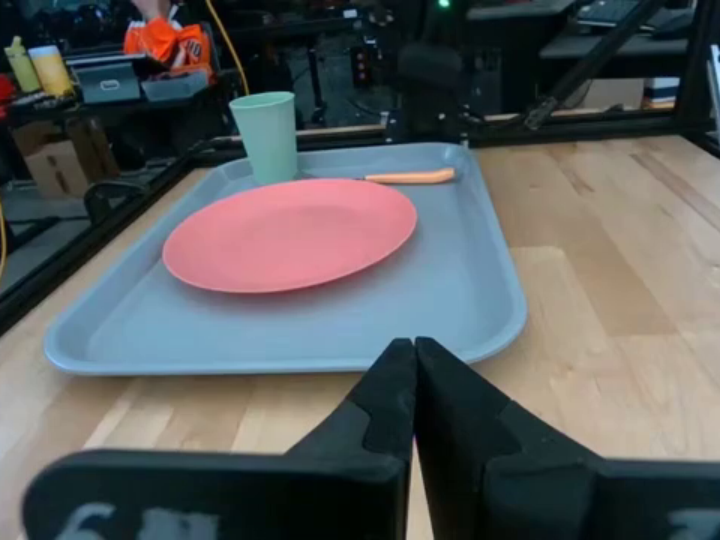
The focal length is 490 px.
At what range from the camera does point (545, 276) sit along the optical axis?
1.302 ft

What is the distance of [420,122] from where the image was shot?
0.69 m

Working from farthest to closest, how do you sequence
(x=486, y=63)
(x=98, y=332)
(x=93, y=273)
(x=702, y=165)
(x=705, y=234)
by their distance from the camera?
(x=486, y=63), (x=702, y=165), (x=93, y=273), (x=705, y=234), (x=98, y=332)

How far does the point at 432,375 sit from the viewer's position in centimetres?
8.5

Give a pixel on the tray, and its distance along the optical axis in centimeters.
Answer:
(285, 323), 37.7 centimeters

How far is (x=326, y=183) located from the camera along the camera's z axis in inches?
22.81

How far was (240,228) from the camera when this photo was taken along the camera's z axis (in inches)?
20.66

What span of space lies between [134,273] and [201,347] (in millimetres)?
143

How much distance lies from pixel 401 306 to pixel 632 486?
1.130 feet

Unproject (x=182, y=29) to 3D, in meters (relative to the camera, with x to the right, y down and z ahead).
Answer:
(-0.684, -0.928, 1.874)

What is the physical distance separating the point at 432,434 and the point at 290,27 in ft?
11.05

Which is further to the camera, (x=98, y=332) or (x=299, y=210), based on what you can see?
(x=299, y=210)

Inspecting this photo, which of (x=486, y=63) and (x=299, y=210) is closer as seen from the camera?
(x=299, y=210)

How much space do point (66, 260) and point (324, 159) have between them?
0.34 metres

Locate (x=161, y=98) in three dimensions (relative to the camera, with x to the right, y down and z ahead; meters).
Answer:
(-0.723, -0.625, 1.773)

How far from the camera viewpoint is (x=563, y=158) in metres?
0.64

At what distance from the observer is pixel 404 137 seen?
2.313ft

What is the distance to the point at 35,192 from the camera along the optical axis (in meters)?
3.41
